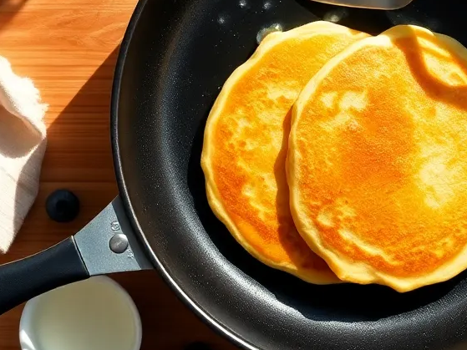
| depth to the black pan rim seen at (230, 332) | 0.547 meters. |
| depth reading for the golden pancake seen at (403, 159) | 0.572 meters. |
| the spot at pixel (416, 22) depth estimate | 0.597 meters. |
